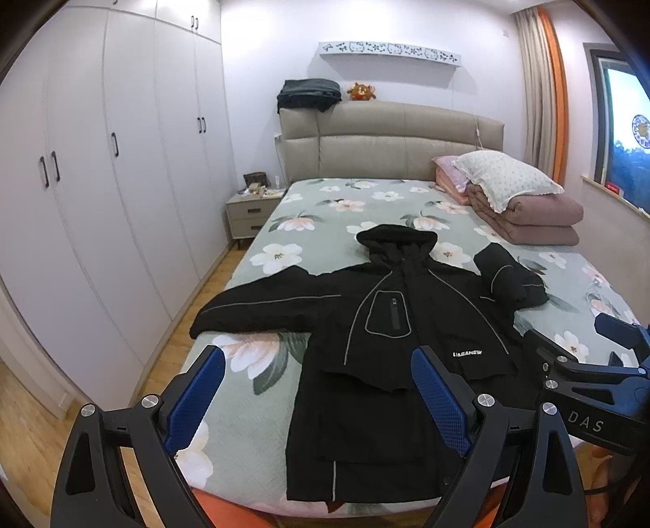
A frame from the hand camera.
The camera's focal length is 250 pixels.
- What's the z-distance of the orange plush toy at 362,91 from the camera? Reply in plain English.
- Seen from the camera, the orange plush toy at 362,91 lies at a depth of 1598 mm.
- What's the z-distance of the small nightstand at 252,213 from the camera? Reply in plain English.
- Seen from the camera, the small nightstand at 252,213 lies at a depth of 1946 mm.
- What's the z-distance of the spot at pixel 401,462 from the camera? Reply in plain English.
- Seen from the camera, the spot at pixel 401,462 lies at a depth of 304 mm.
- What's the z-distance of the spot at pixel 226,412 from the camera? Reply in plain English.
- Seen from the camera, the spot at pixel 226,412 lies at a depth of 411 mm.
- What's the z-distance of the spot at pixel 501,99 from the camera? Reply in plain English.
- Seen from the camera, the spot at pixel 501,99 lies at a depth of 1427 mm.
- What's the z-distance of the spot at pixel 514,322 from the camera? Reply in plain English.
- Seen from the camera, the spot at pixel 514,322 lies at a depth of 530 mm.
